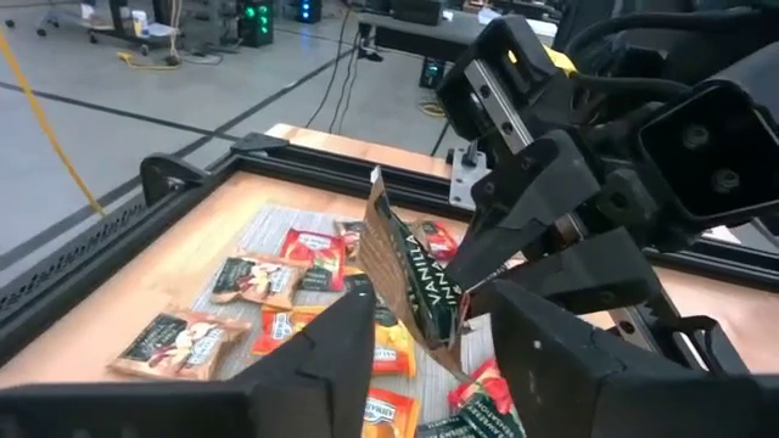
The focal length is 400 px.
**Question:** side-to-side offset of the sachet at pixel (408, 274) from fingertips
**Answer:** left by 5 mm

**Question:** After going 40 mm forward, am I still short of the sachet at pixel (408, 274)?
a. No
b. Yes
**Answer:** a

